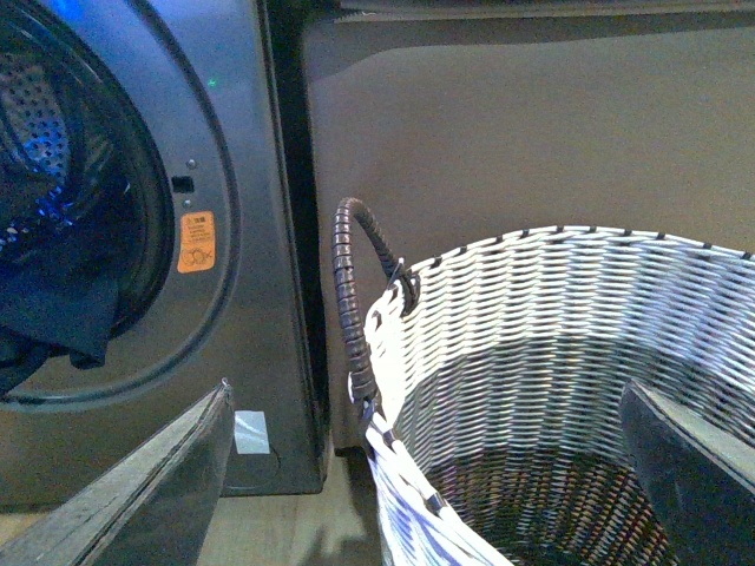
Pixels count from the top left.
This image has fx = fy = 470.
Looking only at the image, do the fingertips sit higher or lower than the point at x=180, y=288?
Lower.
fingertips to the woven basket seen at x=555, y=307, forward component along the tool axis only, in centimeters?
About 30.6 cm.
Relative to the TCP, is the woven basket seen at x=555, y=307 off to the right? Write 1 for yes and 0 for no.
1
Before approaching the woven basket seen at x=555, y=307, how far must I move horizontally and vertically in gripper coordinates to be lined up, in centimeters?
16.1 cm right, 17.1 cm down.
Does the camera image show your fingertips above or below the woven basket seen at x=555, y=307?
Below.
